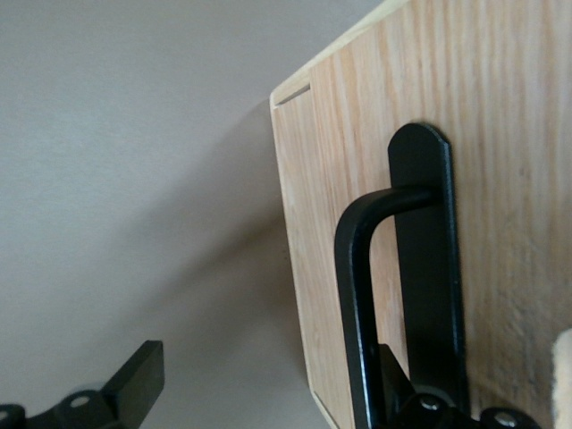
Estimate the vertical offset, in the gripper's frame, from the end-effector axis to the handle located at (357,269). I need it in mm. A rough figure will do. Answer: up 44 mm
The gripper needs to line up with the handle located at (357,269); what side-to-side move does that take? I need it in mm. A rough figure will do. Answer: right 35 mm
